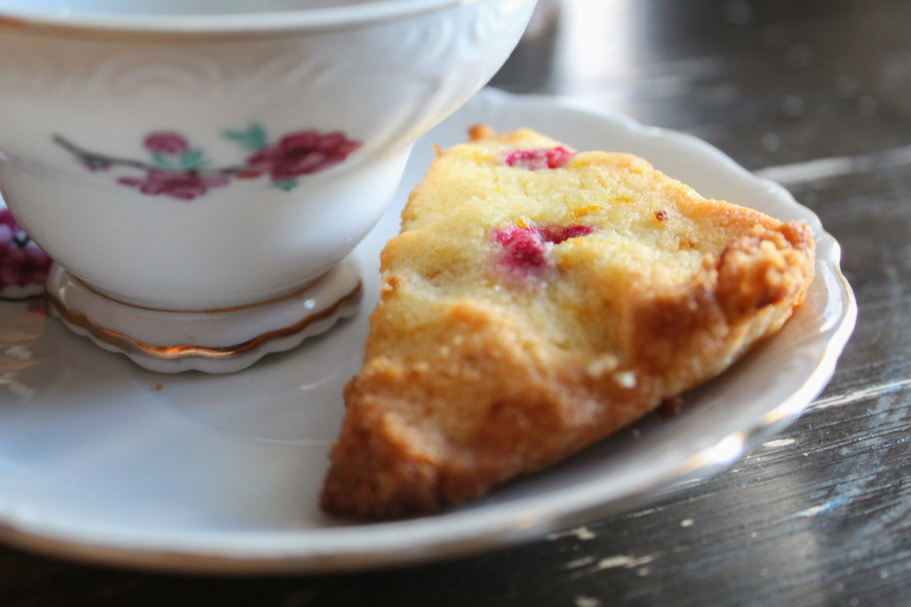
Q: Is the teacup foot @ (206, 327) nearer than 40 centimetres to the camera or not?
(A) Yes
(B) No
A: (A)
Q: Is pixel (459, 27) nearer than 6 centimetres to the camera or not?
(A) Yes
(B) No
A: (B)
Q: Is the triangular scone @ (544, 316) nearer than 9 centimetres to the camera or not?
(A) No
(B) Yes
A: (A)
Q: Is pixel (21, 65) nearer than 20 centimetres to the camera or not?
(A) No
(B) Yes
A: (B)
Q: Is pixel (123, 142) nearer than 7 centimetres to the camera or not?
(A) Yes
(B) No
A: (B)
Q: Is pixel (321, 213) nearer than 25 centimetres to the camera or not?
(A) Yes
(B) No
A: (A)
